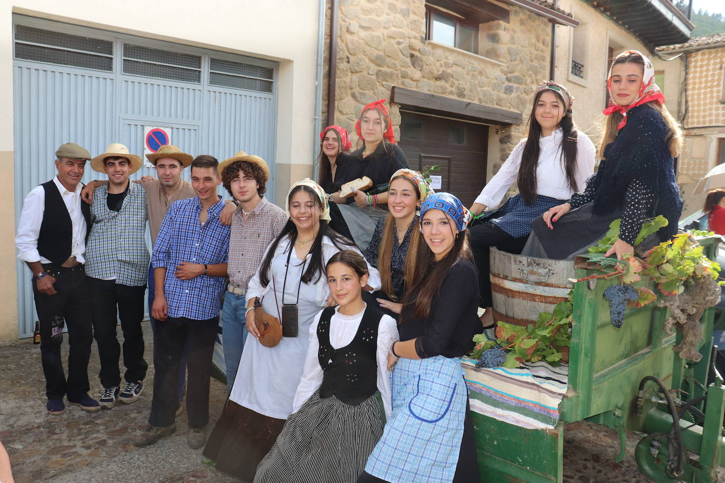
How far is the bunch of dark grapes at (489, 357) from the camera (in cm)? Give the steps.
Edges: (478, 359), (505, 359)
True size ~ 12.7 cm
Apparent size = 505 - 478 = 27 px
Focal length ~ 590 px
Depth = focal length * true size / apparent size = 590 * 12.7 / 27 = 277.5 cm
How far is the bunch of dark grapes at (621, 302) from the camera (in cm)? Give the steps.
Edges: (619, 283), (619, 328)
True size ~ 19.0 cm
Apparent size = 328 - 283 = 45 px
Depth = focal length * true size / apparent size = 590 * 19.0 / 45 = 249.1 cm
